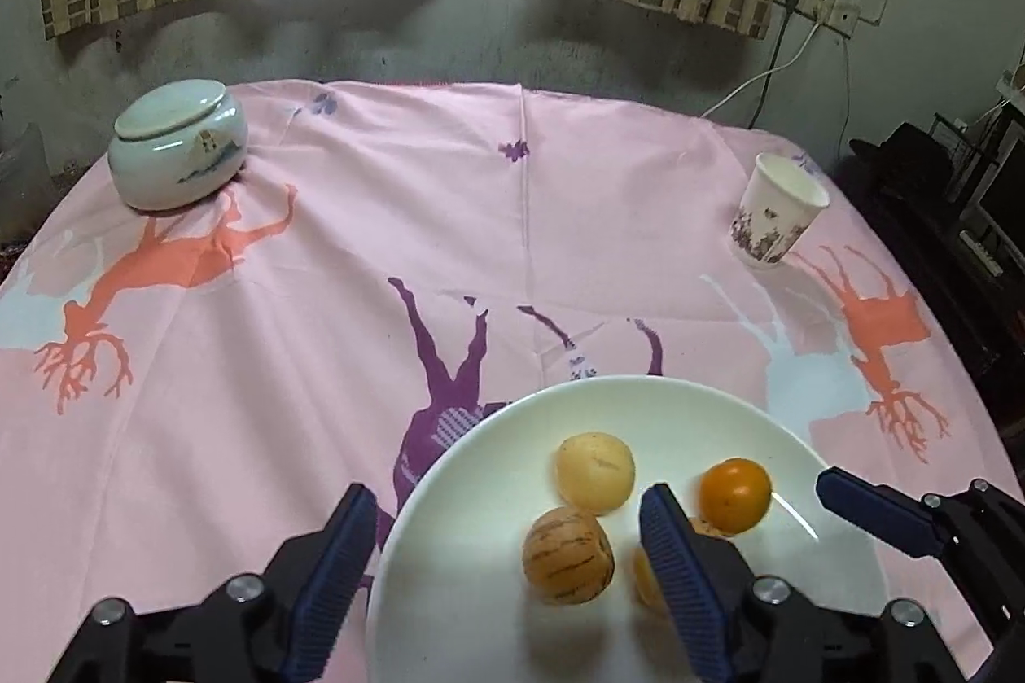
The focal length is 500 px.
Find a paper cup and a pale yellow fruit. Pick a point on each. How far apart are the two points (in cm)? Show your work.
Paper cup: pixel (784, 199), depth ~ 33.3 cm
Pale yellow fruit: pixel (594, 463), depth ~ 21.5 cm
Difference across the image ~ 24.7 cm
Depth difference = 33.3 - 21.5 = 11.8 cm
Total distance = sqrt(difference across the image**2 + depth difference**2) = sqrt(24.7**2 + 11.8**2) = 27.4 cm
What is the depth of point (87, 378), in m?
0.236
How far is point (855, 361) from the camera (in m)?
0.326
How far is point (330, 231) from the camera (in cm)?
33.6
